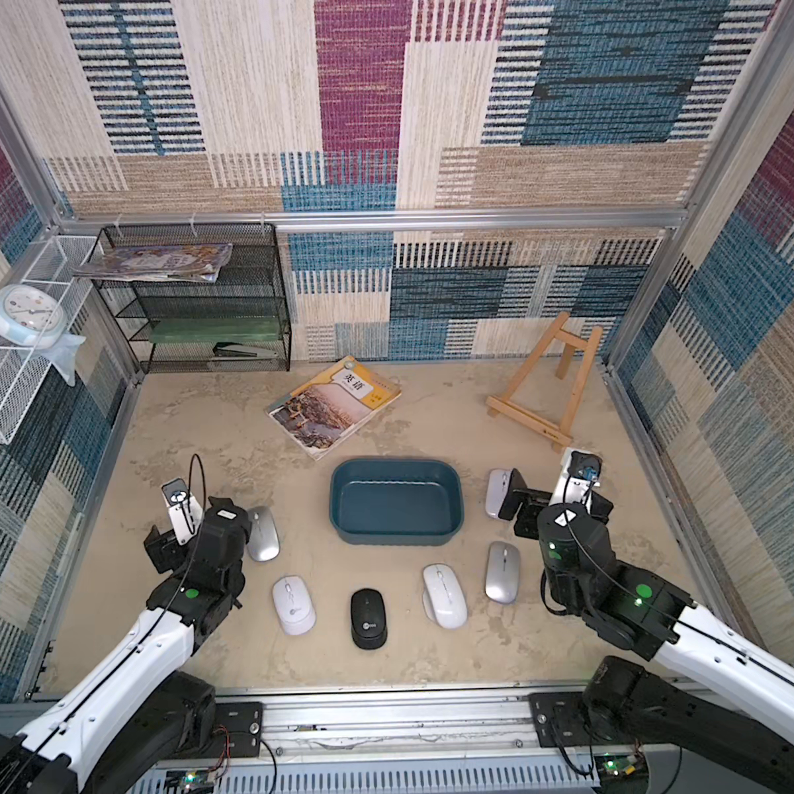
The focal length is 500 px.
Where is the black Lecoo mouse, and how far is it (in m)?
(368, 626), 0.817 m
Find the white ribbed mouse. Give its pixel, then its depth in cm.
(290, 595), 85.7 cm
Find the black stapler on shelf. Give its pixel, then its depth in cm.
(222, 349), 111.5 cm
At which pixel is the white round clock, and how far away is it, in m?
(33, 317), 0.766 m
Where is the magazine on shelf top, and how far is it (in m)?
(194, 261), 0.892 m
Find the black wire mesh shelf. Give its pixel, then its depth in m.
(237, 321), 1.138 m
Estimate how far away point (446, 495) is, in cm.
98.4
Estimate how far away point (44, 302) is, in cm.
78.9
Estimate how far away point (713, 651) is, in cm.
49.2
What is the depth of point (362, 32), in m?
0.728
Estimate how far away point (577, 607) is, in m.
0.585
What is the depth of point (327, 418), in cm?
110.7
